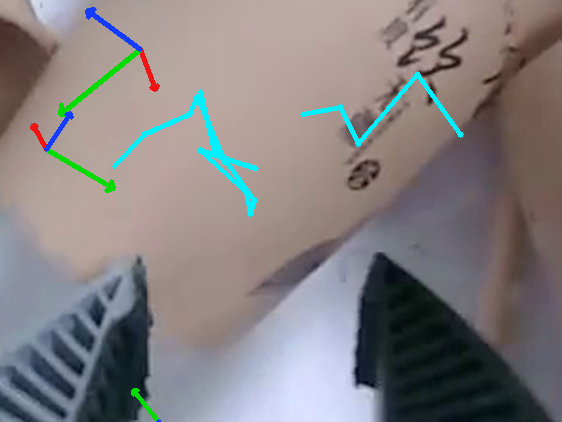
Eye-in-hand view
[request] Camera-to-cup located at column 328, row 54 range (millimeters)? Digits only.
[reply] 123
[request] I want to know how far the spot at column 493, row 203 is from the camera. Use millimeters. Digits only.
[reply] 169
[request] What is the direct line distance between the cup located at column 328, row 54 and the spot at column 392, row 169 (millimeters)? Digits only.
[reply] 23
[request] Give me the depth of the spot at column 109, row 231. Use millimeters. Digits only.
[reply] 129
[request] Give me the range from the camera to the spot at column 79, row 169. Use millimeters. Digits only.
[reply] 128
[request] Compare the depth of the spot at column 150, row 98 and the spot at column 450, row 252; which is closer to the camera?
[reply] spot at column 150, row 98
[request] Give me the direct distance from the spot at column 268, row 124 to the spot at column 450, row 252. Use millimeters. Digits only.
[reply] 58
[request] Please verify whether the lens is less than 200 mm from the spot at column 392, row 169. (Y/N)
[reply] Y
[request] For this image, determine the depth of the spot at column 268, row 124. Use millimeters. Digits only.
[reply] 126
